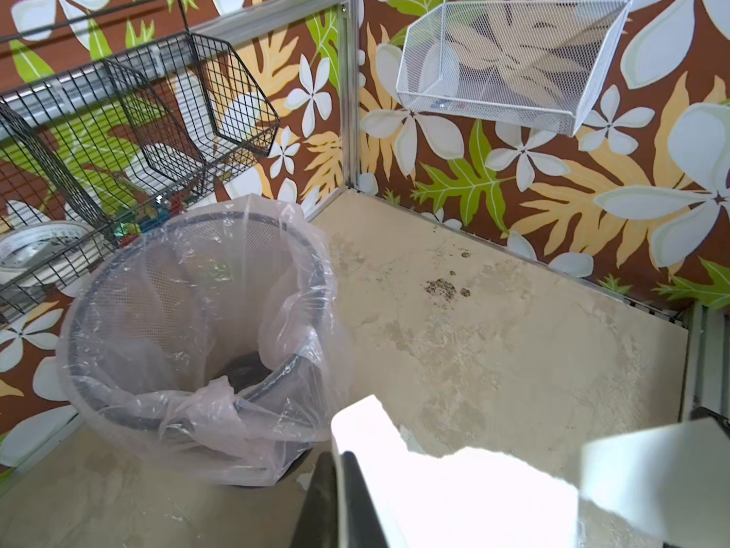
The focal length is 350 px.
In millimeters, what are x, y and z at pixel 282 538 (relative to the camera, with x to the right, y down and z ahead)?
(-103, 305, 416)

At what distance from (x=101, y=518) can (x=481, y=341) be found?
59.9cm

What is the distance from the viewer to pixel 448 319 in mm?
631

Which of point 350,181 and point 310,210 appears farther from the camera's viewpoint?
point 350,181

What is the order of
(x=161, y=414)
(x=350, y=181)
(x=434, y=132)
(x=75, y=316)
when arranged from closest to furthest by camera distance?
(x=161, y=414), (x=75, y=316), (x=434, y=132), (x=350, y=181)

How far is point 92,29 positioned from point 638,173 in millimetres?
773

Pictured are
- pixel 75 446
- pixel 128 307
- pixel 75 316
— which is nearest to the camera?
pixel 75 316

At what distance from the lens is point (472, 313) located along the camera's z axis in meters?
0.640

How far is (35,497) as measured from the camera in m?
0.429

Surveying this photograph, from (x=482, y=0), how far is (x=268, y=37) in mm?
344

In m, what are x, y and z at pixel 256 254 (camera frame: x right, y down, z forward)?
(-0.129, -0.022, 0.399)

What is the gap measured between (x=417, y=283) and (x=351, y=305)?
139mm

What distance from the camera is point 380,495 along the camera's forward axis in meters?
0.099

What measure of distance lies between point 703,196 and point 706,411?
290 mm

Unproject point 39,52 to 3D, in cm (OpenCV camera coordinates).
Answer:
(-33.7, -21.5, 33.1)

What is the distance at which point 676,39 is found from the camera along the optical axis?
0.476 metres

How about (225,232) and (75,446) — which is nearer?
(225,232)

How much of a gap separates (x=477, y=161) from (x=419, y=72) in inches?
7.96

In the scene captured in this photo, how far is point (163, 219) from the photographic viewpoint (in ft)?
1.238

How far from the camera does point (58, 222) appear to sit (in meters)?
0.346

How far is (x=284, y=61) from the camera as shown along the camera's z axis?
613mm

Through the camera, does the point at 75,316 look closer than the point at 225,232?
Yes

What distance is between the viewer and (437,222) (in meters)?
0.887
